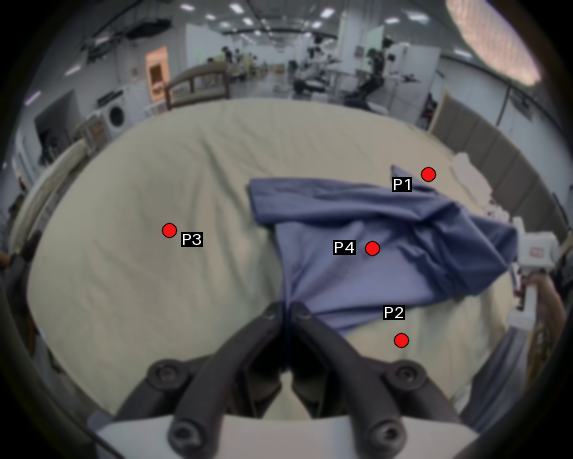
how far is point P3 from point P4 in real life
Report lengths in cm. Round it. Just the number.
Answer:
27
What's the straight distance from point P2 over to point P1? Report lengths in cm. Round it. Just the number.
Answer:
48
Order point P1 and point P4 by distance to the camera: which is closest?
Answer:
point P4
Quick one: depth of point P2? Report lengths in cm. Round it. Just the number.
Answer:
14
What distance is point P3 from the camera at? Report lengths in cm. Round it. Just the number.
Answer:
20
